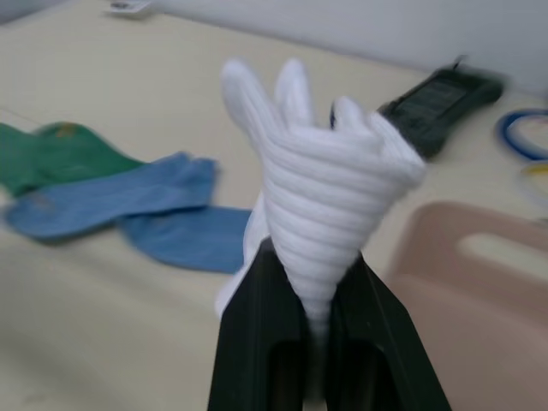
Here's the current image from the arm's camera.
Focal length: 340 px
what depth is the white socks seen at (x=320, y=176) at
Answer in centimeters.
5.9 centimeters

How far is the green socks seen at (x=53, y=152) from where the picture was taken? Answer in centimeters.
36.9 centimeters

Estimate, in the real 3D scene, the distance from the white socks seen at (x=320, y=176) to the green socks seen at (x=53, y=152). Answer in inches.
15.8 inches

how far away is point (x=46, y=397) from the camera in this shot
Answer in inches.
8.9 inches

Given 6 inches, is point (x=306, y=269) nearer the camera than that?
yes

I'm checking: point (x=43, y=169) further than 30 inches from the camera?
no

